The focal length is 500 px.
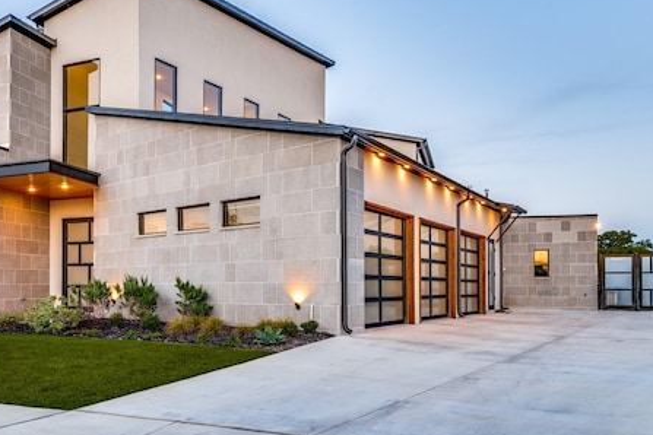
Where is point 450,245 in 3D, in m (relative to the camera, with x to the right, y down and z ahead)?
(4.16, 0.98, 17.24)

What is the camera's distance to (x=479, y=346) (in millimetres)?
9716

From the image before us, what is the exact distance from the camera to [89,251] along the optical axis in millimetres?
16012

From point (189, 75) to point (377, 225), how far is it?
8.87 metres

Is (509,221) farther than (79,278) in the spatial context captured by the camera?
Yes

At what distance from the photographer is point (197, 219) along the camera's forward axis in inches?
505

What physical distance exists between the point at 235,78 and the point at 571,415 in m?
16.9

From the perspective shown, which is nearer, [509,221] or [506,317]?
[506,317]

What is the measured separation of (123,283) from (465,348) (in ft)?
30.9

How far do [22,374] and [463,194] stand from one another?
14.5 m

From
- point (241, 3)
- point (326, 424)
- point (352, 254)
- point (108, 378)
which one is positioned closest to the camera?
point (326, 424)

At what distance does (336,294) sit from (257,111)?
1147 cm

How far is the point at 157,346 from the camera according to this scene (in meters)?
9.26

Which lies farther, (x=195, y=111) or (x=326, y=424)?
(x=195, y=111)

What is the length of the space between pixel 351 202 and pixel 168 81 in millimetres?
8922

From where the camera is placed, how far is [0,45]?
15421 millimetres

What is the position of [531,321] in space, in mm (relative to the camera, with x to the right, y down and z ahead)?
(6148, 3174, 15521)

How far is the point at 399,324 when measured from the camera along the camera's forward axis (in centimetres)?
1349

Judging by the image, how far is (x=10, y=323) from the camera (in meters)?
11.9

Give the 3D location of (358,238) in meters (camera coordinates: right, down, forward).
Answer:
(0.71, 0.48, 11.19)

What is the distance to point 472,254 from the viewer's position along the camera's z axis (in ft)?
63.8

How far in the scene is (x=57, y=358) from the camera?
8.00 meters

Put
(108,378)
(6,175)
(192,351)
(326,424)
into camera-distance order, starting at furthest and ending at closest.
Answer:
(6,175)
(192,351)
(108,378)
(326,424)
